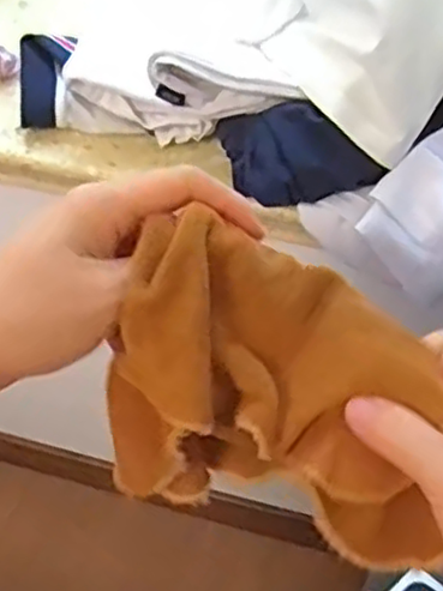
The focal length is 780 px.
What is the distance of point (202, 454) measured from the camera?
1.221 ft

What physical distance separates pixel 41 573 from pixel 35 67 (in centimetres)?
75.2

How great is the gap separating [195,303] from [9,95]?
448 millimetres

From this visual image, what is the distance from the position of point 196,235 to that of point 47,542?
937mm

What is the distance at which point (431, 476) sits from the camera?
0.302 metres

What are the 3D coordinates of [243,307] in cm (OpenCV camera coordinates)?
(1.0, 0.5, 34.4)

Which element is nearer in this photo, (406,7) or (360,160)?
(406,7)

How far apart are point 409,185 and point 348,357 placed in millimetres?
261

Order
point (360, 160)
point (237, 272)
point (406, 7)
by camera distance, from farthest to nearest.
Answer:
point (360, 160) > point (406, 7) > point (237, 272)

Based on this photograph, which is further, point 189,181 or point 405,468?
point 189,181

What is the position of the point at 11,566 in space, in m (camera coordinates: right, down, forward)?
(-0.298, 0.387, 1.116)

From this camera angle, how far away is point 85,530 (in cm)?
115.8

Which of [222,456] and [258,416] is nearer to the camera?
[258,416]

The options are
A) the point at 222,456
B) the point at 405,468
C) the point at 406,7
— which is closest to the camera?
the point at 405,468

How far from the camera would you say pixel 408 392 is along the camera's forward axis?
33.3cm

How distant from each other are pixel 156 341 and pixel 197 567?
848mm

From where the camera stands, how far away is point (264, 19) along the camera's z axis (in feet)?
2.014

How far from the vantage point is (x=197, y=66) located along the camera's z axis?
591 millimetres

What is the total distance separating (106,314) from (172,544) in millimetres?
871

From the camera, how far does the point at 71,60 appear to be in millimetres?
633

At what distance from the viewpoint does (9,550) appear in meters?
1.135

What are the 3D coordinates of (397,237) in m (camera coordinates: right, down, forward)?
(0.129, -0.042, 0.563)

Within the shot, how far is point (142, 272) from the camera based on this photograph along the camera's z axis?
0.329 m
